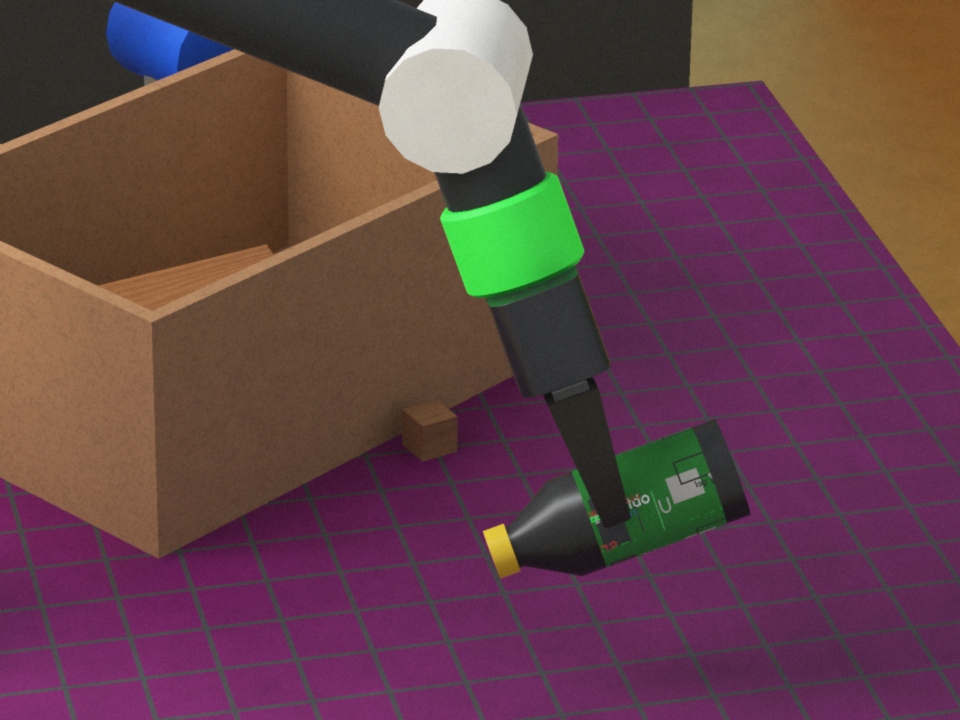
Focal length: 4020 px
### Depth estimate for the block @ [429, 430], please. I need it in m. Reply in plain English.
About 2.67 m.

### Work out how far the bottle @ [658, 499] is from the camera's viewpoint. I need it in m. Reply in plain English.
About 2.35 m.

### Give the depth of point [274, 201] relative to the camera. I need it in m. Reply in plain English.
Estimated at 2.92 m.

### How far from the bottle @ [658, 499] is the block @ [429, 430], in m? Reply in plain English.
Roughly 0.35 m in a straight line.

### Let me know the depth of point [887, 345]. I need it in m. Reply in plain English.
Approximately 2.83 m.

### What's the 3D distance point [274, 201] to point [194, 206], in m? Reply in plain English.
approx 0.08 m

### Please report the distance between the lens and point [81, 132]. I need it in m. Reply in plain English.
Estimated at 2.74 m.

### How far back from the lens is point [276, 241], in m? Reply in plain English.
I'd say 2.94 m.

